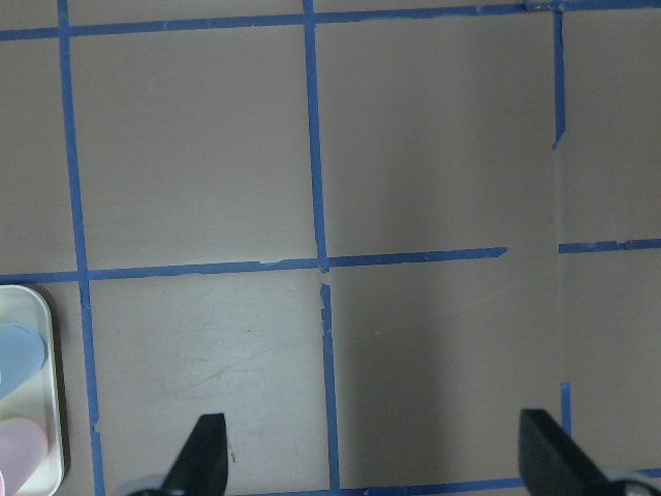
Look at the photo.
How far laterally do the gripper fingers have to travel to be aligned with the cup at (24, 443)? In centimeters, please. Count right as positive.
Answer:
-30.6
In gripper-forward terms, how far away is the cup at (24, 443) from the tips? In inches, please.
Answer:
10.6
